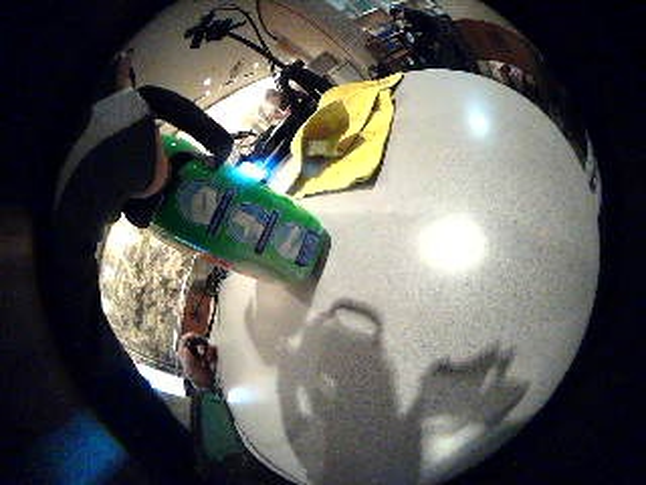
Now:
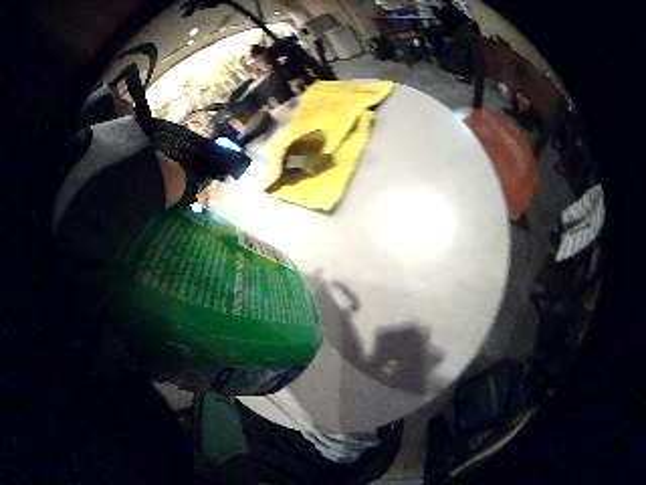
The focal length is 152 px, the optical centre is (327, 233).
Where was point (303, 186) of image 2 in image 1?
[332, 171]
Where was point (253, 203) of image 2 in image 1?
hidden
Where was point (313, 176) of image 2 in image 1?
[342, 158]
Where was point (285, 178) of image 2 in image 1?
[308, 172]
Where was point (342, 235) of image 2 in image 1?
[393, 204]
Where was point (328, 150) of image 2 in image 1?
[353, 131]
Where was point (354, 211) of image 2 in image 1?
[402, 171]
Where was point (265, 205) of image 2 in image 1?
hidden
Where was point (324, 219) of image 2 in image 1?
[361, 195]
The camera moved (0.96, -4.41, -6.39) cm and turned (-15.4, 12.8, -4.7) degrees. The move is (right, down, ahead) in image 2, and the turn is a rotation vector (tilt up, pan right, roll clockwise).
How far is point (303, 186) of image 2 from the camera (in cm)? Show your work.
Same point in image 1: (332, 171)
Lens distortion: small
With the camera's turn undone = (332, 171) rotated by (15.4, -12.8, 4.7) degrees = (303, 114)
Parallax in y = 114 − 186 = -72 px
Pixels from centre = 114 − 233 = -119 px
Depth = (focal length × move down − pixels from centre × move ahead) / parallax = (152 × (-4.41) − (-119) × (-6.39)) / (-72) = (-670.32 − 760.41) / (-72) = -1430.73 / (-72) = 19.9 cm
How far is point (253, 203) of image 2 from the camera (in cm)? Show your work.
Same point in image 1: hidden, so can't triangulate
Depth ≈ 25.5 cm
